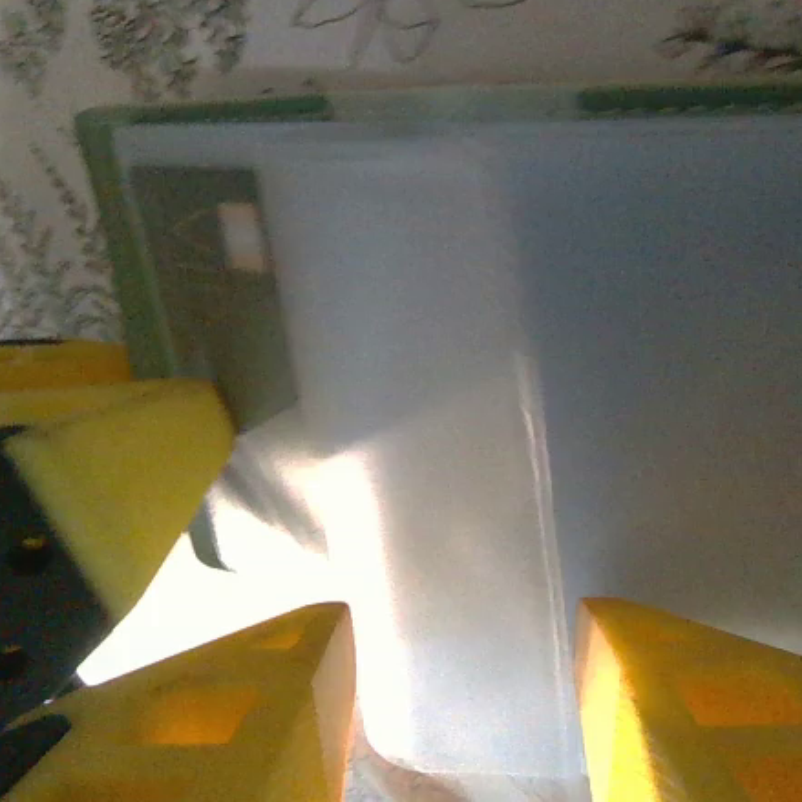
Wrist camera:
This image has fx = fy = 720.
**If a robot asked for the leftmost of the grey credit card at [216, 291] and the white credit card at [417, 475] picked the grey credit card at [216, 291], did it make a mistake?**
no

**In standard image coordinates, where y grows downward, which of the white credit card at [417, 475] or the grey credit card at [216, 291] has the larger y value?**
the white credit card

**Suppose I flip the picture like a mirror. Where does the white credit card at [417, 475] land relative to the grey credit card at [216, 291]: left or right?**
left

